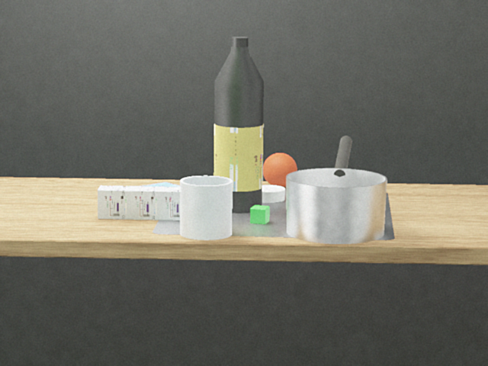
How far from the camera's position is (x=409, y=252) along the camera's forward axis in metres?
2.416

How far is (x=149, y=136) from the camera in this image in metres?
3.194

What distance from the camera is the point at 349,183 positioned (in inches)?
100.92

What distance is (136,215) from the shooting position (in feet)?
8.459

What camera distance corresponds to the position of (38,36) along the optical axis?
315.8 centimetres

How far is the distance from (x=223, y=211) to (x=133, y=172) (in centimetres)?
80.0

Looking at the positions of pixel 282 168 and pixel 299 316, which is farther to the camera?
pixel 299 316

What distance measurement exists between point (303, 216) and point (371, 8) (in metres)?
0.831

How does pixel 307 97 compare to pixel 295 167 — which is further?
pixel 307 97

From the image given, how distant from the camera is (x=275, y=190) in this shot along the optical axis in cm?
274.0

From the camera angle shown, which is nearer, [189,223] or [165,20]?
[189,223]

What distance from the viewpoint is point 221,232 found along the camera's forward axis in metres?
2.446

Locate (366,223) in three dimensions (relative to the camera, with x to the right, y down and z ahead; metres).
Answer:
(0.202, 0.067, 2.429)

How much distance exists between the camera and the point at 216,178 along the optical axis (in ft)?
8.202

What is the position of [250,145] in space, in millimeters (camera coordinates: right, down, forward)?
(12, -67, 2622)

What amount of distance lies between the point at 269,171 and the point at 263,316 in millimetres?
528

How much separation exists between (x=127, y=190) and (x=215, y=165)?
0.584 ft
